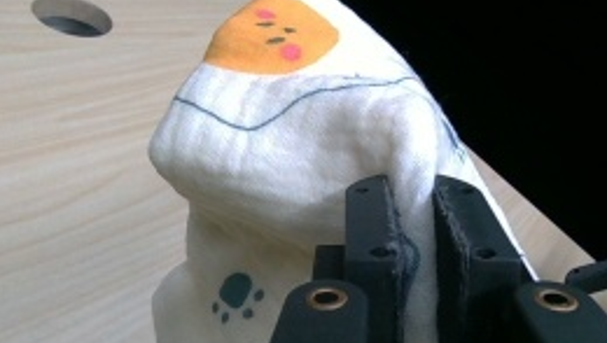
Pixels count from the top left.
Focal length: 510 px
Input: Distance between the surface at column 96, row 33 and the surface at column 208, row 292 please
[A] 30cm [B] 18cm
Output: [A]
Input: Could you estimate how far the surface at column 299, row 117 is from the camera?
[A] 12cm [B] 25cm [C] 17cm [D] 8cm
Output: [A]
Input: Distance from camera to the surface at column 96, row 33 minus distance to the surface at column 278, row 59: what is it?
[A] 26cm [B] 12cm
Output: [A]
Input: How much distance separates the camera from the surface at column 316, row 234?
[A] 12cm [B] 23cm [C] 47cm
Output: [A]
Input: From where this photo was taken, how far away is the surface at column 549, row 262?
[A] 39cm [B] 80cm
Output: [A]
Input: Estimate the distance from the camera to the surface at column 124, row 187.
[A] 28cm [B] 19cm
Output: [A]
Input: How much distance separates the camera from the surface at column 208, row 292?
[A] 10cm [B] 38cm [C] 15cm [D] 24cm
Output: [C]
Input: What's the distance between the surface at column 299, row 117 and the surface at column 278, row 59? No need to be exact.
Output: 2cm
